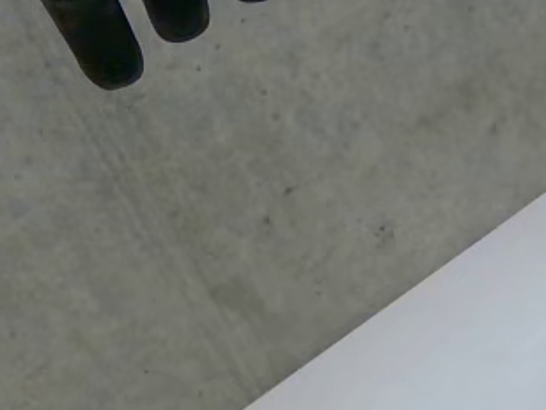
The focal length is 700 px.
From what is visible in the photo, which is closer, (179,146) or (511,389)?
(511,389)

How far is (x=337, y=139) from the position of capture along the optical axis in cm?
76.9

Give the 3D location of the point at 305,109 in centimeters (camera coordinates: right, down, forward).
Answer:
(3.7, -10.3, 75.8)

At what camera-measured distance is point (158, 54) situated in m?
0.711

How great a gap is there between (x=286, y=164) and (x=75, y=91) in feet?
0.704

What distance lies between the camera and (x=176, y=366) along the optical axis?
0.699 metres

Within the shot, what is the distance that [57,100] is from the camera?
67.9 centimetres

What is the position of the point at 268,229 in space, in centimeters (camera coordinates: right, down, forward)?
(-0.3, 2.6, 73.7)

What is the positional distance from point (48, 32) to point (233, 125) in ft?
0.612

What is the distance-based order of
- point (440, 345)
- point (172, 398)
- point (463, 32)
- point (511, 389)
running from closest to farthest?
point (511, 389) → point (440, 345) → point (172, 398) → point (463, 32)

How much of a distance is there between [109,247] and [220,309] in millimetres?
123

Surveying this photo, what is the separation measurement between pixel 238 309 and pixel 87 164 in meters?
0.202

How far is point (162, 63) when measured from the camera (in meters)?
0.712

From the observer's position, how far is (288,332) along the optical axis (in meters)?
0.737

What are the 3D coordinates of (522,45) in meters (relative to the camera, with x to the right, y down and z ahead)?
(0.318, -0.205, 0.860)

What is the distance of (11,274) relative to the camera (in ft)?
2.158

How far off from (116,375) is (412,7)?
51.5cm

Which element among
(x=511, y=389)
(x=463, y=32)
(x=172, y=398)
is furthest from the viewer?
(x=463, y=32)

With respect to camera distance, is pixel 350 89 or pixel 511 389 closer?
pixel 511 389

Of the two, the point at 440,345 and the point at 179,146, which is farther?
the point at 179,146

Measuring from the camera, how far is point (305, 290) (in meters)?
0.747

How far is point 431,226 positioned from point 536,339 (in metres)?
0.313

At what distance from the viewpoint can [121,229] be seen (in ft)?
2.266
